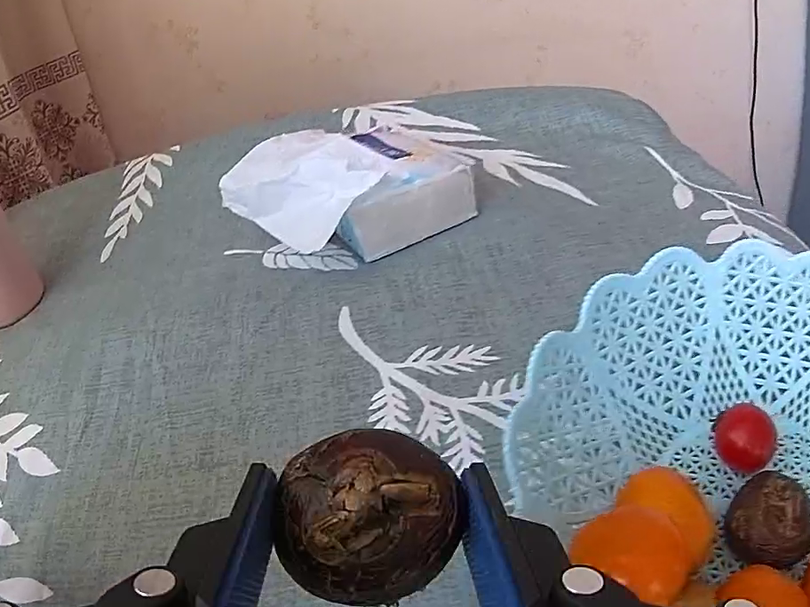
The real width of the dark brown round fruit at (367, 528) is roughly 3.8 cm.
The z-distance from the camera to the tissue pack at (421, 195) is 34.0 cm.
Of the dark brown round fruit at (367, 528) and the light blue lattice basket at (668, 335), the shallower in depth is the dark brown round fruit.
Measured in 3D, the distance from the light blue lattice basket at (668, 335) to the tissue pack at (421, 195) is 18.2 cm.
